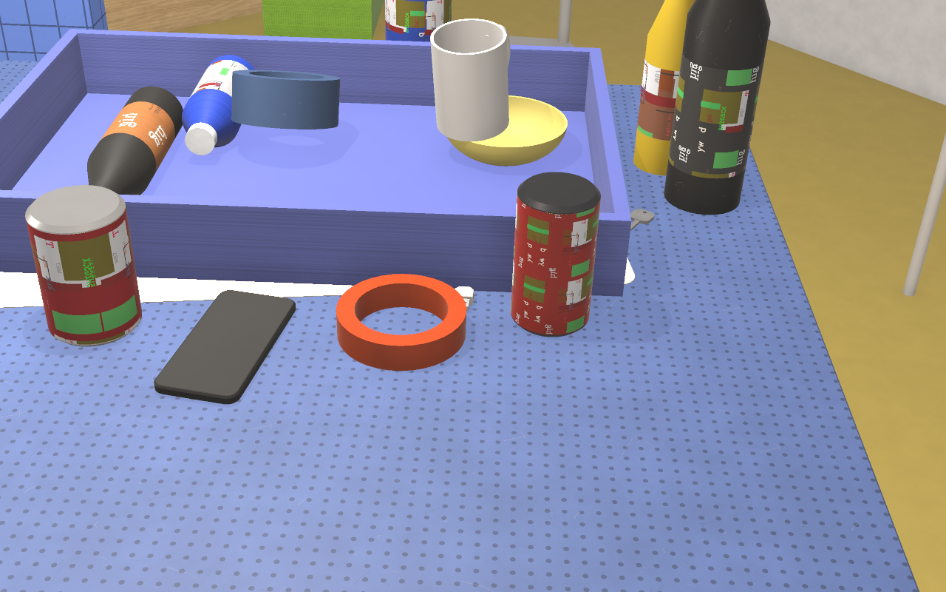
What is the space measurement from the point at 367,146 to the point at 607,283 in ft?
1.185

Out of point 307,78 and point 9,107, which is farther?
point 307,78

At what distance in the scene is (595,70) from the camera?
4.082ft

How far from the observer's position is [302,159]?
1.207 meters

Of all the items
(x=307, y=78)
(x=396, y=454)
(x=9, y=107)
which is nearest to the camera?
(x=396, y=454)

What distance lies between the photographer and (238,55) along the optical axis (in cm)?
130.5

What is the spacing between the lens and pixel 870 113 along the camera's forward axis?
143.35 inches

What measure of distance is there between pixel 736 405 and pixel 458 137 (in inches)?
16.96

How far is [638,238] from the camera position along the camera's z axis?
1.092m

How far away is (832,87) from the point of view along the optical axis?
3812 mm

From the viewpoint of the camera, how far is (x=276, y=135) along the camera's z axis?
1.255 meters

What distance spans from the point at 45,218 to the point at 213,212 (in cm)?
14.6

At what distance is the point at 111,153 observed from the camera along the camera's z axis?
108.2 cm

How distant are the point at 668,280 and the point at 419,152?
1.100 feet

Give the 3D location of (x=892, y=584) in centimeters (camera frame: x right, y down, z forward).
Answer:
(26.5, 18.2, 73.0)

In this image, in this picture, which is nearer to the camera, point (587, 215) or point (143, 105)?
point (587, 215)

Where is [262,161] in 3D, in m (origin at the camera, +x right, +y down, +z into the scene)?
(-0.218, -0.139, 1.200)
